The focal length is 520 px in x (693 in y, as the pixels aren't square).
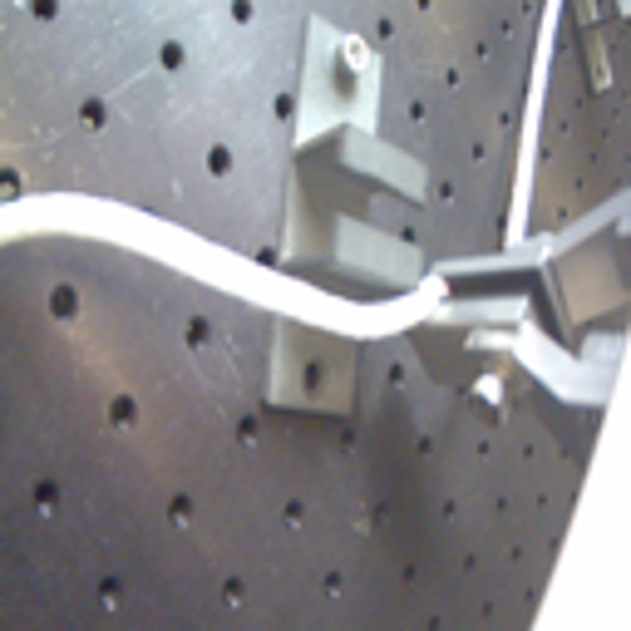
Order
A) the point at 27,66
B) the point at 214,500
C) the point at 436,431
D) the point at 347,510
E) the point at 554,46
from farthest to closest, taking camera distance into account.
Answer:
the point at 554,46 → the point at 436,431 → the point at 347,510 → the point at 214,500 → the point at 27,66

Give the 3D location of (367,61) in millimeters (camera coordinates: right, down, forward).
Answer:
(14, -58, 148)

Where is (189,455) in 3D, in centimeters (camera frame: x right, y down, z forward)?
(-3.3, 2.6, 12.6)

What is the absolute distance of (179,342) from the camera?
0.408ft

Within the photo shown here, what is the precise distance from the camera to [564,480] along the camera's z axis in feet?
0.776

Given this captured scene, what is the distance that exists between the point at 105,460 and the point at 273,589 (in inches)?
2.20

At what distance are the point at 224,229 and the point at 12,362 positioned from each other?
0.191 ft

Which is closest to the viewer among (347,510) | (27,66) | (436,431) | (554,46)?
(27,66)

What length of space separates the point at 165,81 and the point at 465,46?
0.124 m

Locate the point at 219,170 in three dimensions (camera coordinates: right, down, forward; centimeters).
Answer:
(-2.8, -3.1, 13.9)

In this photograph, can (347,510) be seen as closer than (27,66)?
No

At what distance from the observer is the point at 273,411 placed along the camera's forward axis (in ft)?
0.459

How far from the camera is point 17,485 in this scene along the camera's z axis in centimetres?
10.1

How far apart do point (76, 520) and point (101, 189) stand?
58 millimetres

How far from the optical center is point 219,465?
13.0 centimetres

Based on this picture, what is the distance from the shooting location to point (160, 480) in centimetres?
12.1

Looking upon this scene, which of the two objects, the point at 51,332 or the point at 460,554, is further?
the point at 460,554

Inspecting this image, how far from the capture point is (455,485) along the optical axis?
7.27 inches

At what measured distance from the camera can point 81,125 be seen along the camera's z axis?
0.109 metres

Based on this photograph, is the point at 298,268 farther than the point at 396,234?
No

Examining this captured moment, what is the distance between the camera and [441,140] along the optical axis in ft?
0.589

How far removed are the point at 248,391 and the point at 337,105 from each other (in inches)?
2.66

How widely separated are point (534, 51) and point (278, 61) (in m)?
0.146
